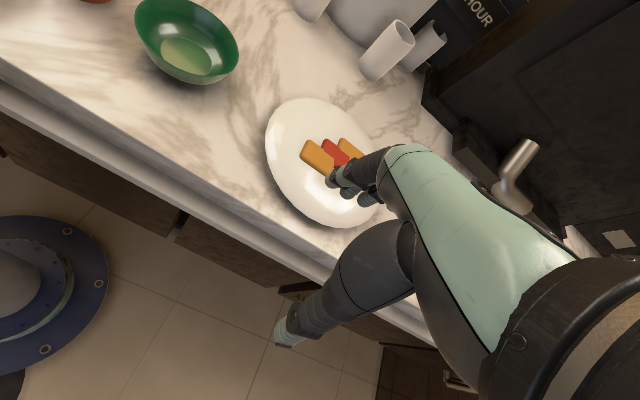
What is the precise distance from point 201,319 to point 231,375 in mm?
264

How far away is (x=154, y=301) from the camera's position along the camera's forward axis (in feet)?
3.480

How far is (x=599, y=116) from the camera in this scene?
749 millimetres

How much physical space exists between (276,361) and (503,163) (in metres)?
1.224

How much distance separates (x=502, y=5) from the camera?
0.707 m

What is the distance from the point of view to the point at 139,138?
1.213ft

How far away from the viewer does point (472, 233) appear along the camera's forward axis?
75 mm

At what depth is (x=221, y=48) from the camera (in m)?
0.469

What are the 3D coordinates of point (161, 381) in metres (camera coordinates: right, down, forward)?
(-0.585, 0.670, 0.996)

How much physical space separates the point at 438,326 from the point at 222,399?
133.0cm

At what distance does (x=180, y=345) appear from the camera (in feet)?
3.482

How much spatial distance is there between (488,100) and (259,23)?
0.692m

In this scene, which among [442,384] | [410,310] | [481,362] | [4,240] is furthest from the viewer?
[442,384]

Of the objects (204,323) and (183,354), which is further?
(204,323)

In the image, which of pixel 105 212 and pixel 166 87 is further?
pixel 105 212

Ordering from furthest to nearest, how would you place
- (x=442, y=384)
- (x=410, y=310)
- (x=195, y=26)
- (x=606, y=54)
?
(x=442, y=384), (x=606, y=54), (x=410, y=310), (x=195, y=26)

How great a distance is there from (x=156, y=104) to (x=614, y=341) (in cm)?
48.5

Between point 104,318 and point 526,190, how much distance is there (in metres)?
1.574

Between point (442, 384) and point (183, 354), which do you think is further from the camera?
point (442, 384)

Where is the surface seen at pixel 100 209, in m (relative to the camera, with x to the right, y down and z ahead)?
(-0.863, 0.037, 1.060)

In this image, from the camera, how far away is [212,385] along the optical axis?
1.076 meters

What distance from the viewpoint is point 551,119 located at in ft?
2.609

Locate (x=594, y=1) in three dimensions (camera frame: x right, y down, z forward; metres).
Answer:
(0.596, -0.431, 0.586)
